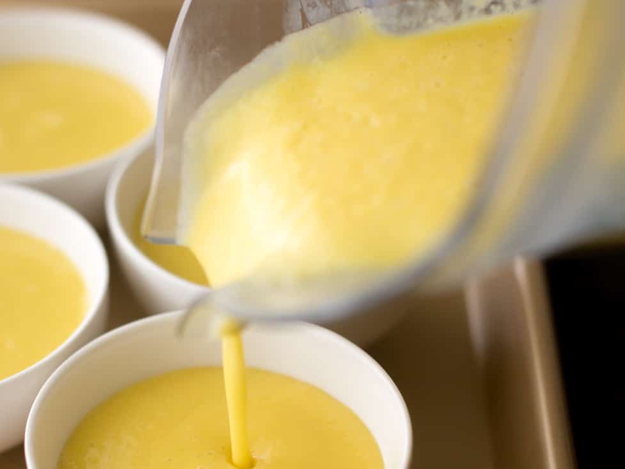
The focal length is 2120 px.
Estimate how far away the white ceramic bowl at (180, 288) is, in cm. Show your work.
Edge pixels: (112, 174), (378, 339)
Real size ≈ 10.0 cm
Size in the image = √((378 - 112)² + (339 - 174)²) = 313 px
Depth = focal length · real size / size in the image = 2120 · 10.0 / 313 = 67.7 cm
